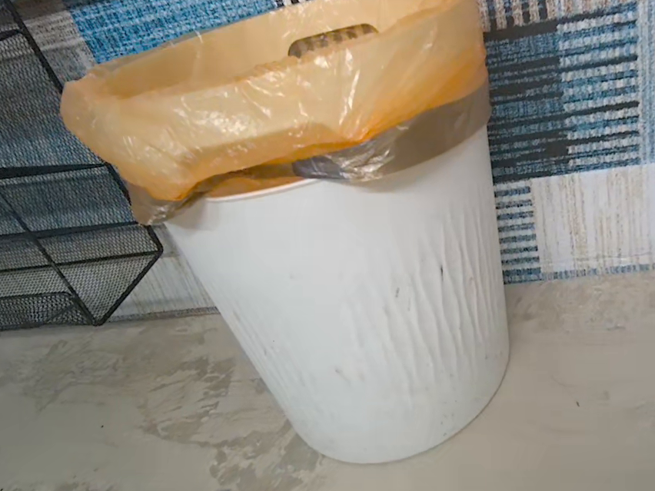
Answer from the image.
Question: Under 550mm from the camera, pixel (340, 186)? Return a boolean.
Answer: True

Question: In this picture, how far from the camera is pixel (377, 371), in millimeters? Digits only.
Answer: 365

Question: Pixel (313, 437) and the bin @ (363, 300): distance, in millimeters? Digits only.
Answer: 158

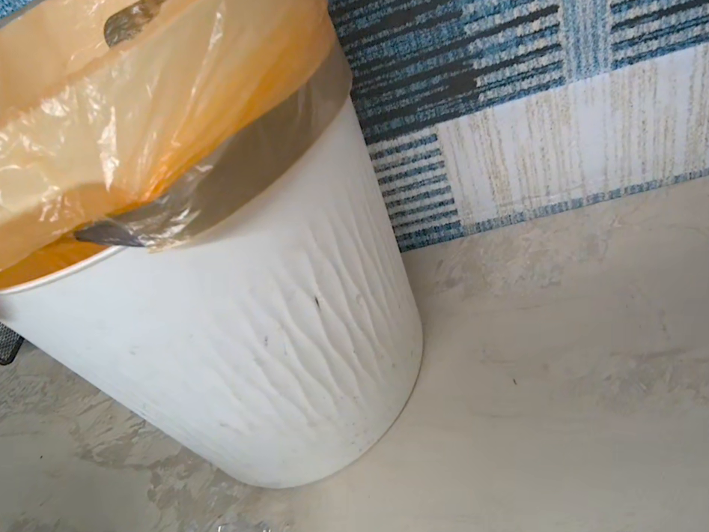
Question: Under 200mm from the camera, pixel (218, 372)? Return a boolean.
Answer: False

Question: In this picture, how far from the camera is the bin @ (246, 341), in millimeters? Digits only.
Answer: 269

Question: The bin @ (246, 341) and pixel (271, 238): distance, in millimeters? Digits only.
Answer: 59

